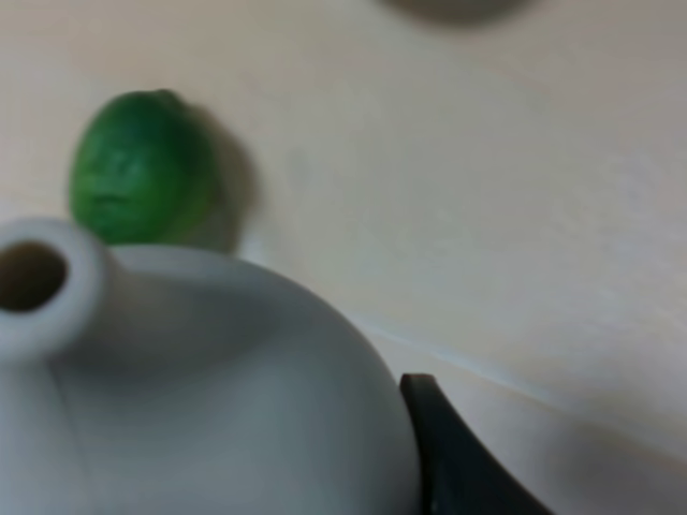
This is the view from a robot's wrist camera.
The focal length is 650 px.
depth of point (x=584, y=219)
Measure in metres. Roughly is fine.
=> 0.32 metres
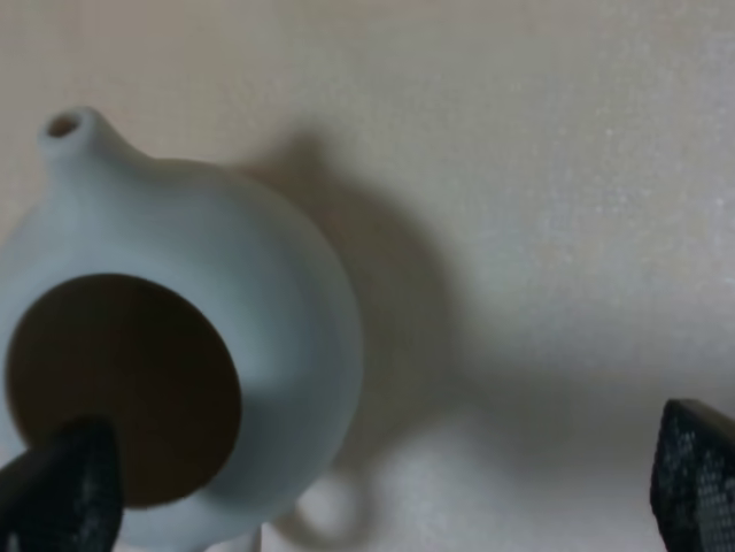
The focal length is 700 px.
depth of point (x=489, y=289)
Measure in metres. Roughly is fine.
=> 0.18 metres
